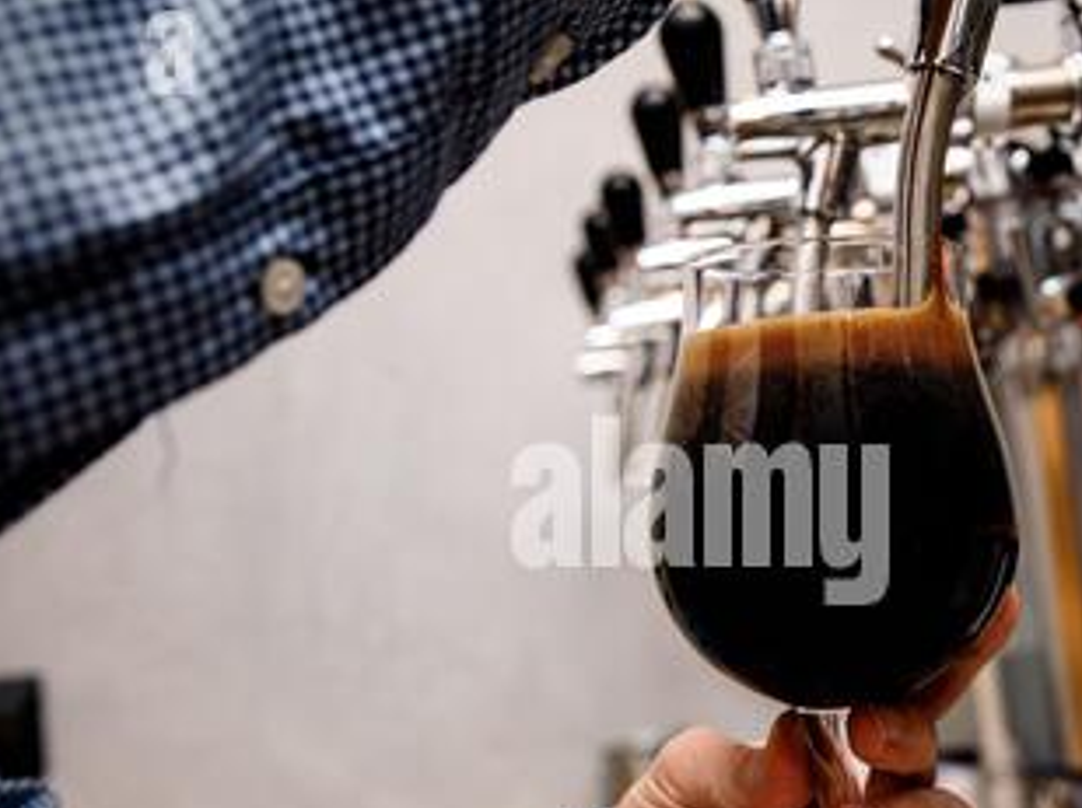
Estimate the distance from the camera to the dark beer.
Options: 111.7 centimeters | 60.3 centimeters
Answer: 60.3 centimeters
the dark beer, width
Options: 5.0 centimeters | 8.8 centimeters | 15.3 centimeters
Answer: 8.8 centimeters
